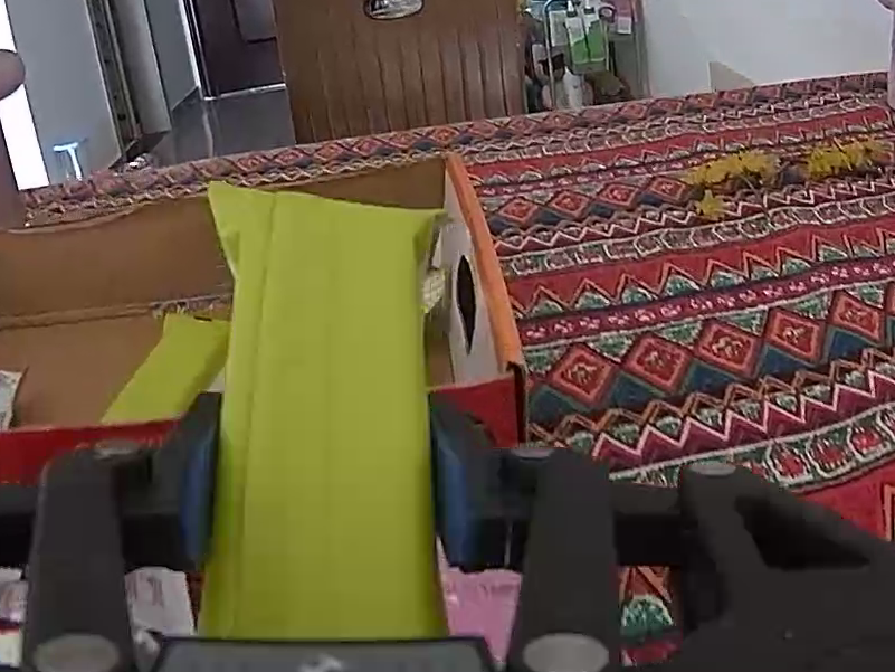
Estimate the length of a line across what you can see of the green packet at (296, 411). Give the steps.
Physical size: about 3.0 cm
Edge pixels: (222, 410), (427, 415)
Size in pixels = sqrt((427 - 222)^2 + (415 - 410)^2) = 205 px
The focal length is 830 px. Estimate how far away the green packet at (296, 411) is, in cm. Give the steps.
Depth = focal length * physical size / size in pixels = 830 * 3.0 / 205 = 12.1 cm
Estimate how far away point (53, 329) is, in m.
0.49
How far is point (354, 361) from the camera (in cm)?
12.9
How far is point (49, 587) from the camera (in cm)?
6.4
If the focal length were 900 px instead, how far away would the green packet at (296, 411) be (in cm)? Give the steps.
Depth = focal length * physical size / size in pixels = 900 * 3.0 / 205 = 13.2 cm
